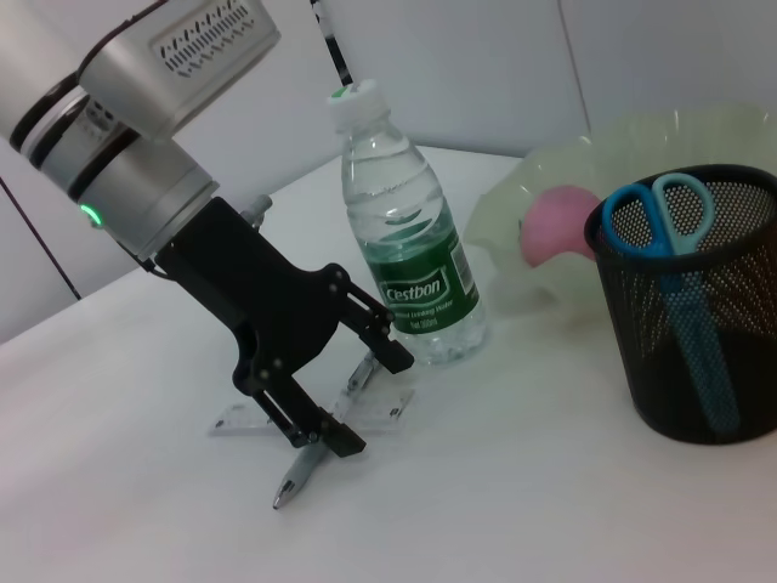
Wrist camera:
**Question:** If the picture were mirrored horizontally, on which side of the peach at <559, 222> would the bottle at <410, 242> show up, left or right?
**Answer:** Right

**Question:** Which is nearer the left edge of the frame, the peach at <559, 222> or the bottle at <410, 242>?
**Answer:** The bottle

